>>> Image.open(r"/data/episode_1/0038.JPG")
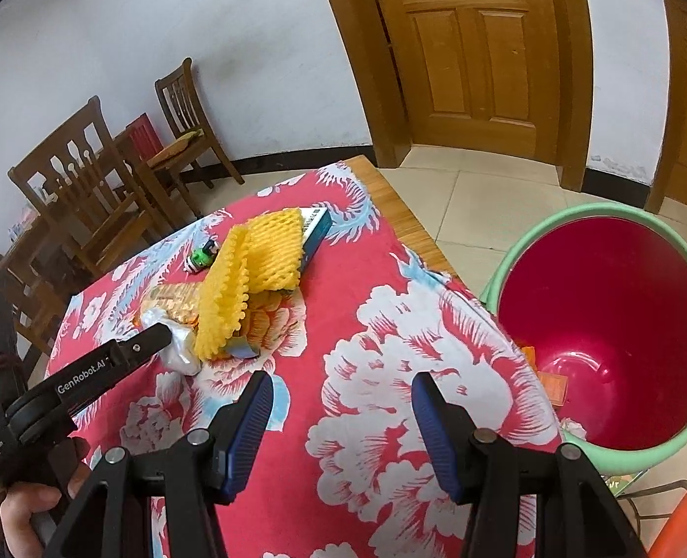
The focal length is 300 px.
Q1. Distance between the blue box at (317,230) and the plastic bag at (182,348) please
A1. approx 15.0 centimeters

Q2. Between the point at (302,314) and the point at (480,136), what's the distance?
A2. I get 146.5 centimeters.

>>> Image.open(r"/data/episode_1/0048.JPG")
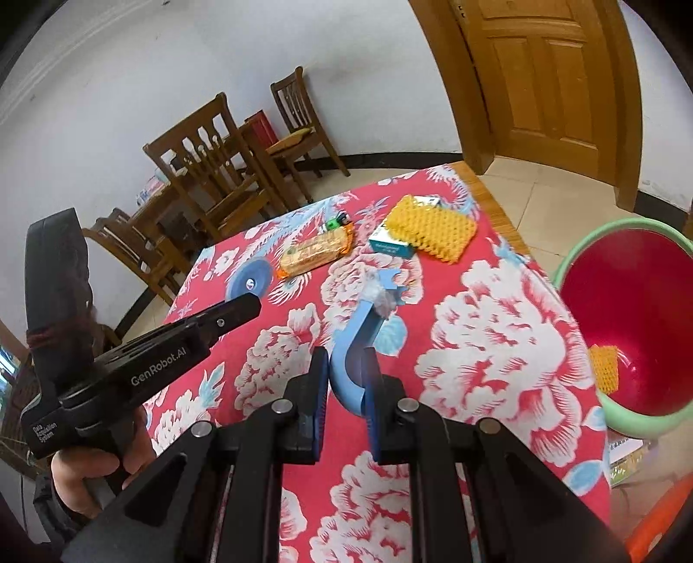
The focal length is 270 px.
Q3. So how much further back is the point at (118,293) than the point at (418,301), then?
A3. Roughly 167.9 centimeters farther from the camera.

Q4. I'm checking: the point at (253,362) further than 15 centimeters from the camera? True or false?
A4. True

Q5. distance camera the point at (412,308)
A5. I'd say 22.9 centimeters.

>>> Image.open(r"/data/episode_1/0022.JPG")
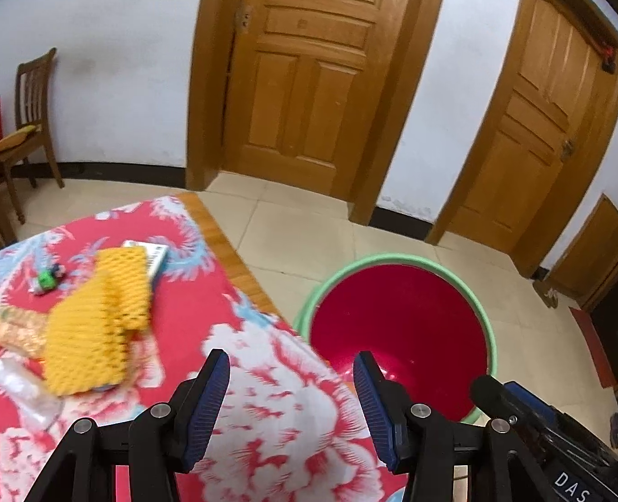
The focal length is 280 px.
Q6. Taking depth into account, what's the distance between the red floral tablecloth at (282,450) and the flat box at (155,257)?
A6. Looks like 20.3 centimeters.

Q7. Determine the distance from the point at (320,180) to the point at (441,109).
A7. Around 78.3 centimeters, point to point.

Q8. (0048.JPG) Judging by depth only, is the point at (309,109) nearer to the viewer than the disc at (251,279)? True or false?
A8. False

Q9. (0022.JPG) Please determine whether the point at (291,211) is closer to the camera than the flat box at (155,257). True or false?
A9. False

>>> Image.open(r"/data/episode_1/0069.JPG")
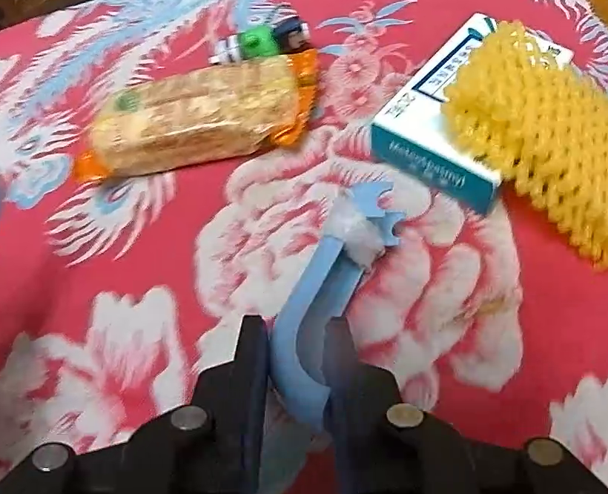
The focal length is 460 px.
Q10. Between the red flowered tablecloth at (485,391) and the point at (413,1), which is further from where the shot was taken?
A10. It's the point at (413,1).

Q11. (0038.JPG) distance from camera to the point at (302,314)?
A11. Around 22.1 centimeters.

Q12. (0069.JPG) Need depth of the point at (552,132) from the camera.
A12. Looks like 12.4 centimeters.

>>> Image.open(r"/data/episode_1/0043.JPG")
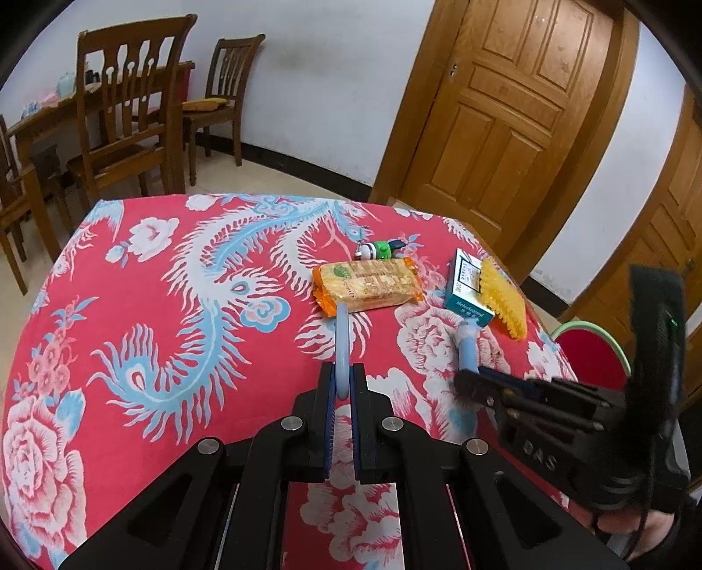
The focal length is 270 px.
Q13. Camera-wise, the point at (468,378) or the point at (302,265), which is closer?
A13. Pretty sure it's the point at (468,378).

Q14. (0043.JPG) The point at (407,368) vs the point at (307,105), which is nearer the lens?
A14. The point at (407,368) sits closer.

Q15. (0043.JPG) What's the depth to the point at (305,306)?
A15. Somewhere near 21.0 centimeters.

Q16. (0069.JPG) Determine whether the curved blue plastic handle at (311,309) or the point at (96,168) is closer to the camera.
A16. Should be the curved blue plastic handle at (311,309).

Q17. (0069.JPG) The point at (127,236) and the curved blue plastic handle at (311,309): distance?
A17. Approximately 8.7 centimeters.

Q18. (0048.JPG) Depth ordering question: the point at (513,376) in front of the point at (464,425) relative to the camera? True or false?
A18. False

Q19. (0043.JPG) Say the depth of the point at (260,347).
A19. 17.7 centimeters.

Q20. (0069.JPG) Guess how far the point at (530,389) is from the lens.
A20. That's 11.7 centimeters.

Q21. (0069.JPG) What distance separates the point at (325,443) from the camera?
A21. About 12.1 centimeters from the camera.

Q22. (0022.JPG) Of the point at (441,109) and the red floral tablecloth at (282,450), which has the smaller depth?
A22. That would be the red floral tablecloth at (282,450).

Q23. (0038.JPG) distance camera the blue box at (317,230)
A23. The camera is 26.4 centimeters from the blue box at (317,230).

